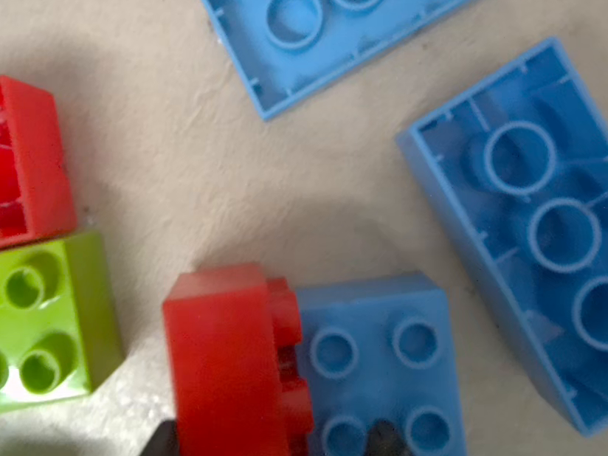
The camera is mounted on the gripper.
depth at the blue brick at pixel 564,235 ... 102 mm
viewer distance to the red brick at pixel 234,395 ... 90 mm
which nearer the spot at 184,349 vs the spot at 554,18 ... The spot at 184,349
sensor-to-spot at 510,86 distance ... 107 mm
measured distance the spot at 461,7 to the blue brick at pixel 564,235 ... 49 mm
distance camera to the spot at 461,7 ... 106 mm
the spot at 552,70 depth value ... 97 mm
